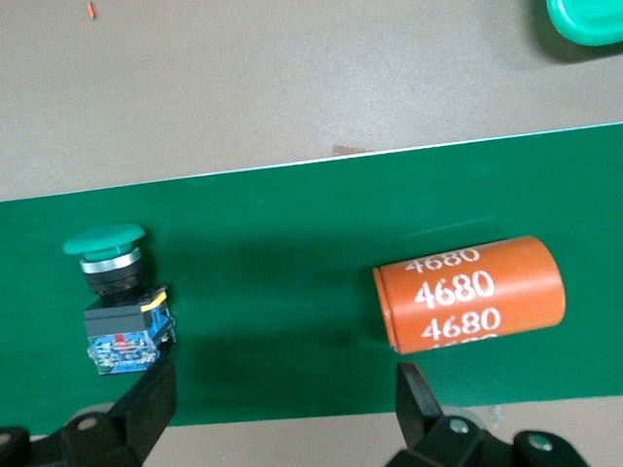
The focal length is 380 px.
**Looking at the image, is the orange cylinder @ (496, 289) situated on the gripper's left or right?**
right

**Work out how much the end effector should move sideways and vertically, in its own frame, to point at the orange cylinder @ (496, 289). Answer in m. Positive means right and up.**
(0.095, 0.033)

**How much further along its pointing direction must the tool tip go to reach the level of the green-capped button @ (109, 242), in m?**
0.037

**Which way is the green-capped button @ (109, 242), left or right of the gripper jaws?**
left

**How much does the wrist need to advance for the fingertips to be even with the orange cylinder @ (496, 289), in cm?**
1.2

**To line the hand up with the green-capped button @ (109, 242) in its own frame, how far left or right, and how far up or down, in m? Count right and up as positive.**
(-0.095, 0.052)

